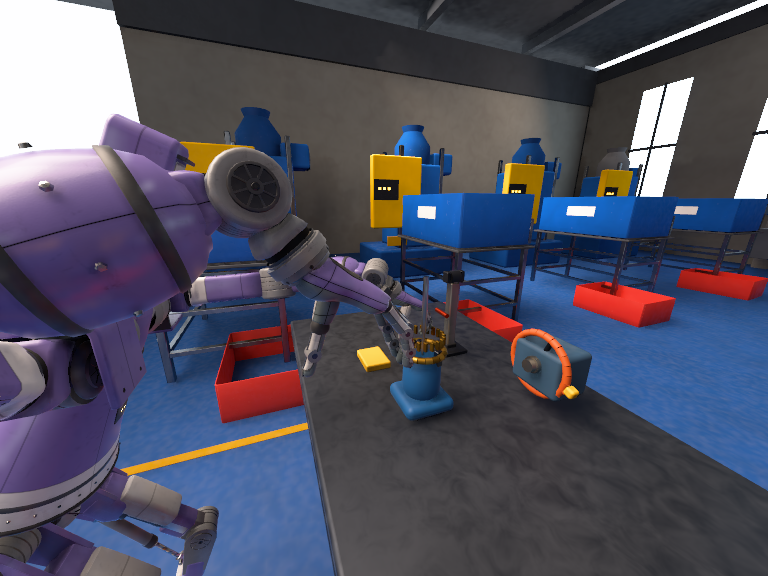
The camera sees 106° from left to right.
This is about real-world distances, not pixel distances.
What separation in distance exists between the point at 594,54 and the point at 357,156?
8514mm

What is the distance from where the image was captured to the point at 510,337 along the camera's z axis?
9.092ft

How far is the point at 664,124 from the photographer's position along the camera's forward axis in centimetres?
823.3

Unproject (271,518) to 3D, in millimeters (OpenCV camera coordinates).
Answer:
(-526, 1077, 1354)

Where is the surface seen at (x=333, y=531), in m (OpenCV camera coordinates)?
(-0.099, 0.479, 0.570)

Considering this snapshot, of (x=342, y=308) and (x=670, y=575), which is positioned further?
(x=342, y=308)

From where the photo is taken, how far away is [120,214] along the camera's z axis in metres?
0.172

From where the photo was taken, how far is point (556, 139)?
32.426ft

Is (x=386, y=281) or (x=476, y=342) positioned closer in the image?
(x=386, y=281)

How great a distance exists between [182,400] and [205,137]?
21.311 ft

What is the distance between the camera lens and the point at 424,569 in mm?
511

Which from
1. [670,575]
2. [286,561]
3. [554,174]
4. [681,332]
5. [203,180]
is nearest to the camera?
[203,180]

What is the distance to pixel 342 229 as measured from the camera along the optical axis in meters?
8.095

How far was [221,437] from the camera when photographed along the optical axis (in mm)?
1816

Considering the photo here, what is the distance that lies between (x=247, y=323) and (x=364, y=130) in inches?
245.52

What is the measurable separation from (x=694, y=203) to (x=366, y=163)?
22.558 feet

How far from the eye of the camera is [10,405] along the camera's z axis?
310 mm

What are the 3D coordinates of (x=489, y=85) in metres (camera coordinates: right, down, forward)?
(3.057, -5.869, 8.401)

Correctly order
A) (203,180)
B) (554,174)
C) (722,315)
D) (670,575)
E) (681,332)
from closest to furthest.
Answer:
(203,180) < (670,575) < (681,332) < (722,315) < (554,174)

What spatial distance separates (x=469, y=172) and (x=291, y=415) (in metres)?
8.968

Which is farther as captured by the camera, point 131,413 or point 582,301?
point 582,301

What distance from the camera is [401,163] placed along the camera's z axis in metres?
5.135

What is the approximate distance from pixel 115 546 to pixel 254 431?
723 millimetres
